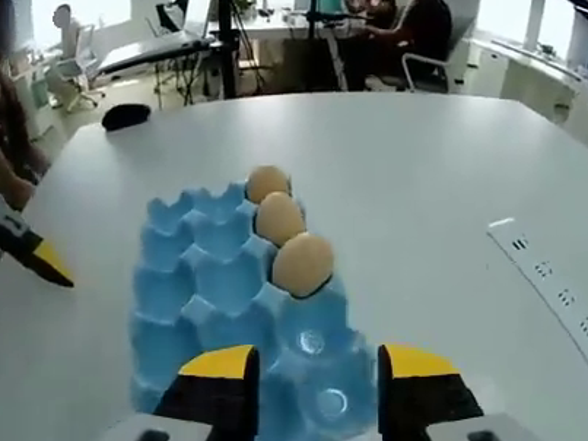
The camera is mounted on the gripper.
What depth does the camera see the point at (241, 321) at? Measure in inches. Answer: 7.4 inches
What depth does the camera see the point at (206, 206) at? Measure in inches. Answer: 10.9 inches
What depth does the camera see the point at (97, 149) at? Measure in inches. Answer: 17.1 inches
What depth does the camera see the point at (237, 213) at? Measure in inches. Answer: 10.2 inches
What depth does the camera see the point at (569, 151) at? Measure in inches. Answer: 18.8 inches
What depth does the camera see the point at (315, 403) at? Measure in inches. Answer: 5.9 inches
